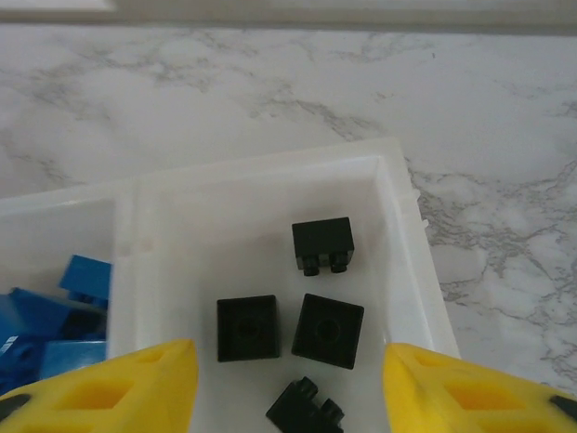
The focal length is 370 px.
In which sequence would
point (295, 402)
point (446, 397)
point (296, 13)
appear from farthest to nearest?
point (296, 13), point (295, 402), point (446, 397)

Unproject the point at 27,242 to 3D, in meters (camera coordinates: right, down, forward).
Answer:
(-0.136, 0.014, 0.189)

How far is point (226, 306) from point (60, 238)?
0.093 m

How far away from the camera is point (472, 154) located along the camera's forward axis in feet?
0.806

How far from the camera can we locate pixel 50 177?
0.268 metres

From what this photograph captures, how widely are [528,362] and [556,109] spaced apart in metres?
0.174

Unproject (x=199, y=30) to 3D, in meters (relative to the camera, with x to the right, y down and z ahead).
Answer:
(-0.076, -0.160, 0.312)

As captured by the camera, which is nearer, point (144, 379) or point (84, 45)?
point (144, 379)

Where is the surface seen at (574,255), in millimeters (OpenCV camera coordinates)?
(170, 23, 215)

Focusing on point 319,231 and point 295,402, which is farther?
point 319,231

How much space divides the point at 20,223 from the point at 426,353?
0.609 feet

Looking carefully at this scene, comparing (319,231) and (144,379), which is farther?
(319,231)

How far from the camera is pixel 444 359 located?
79 millimetres

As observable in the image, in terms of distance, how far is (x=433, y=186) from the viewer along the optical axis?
0.786ft

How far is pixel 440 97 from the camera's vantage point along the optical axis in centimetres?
26.6

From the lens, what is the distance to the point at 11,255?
0.199 metres

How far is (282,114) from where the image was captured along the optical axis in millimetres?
271

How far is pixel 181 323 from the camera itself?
6.95 inches

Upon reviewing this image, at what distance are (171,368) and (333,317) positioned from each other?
0.125 meters

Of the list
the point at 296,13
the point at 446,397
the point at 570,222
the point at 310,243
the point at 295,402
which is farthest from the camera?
the point at 296,13

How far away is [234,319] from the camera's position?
197 millimetres

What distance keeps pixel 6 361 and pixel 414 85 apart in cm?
29.3

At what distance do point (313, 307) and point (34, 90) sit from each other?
0.959 feet
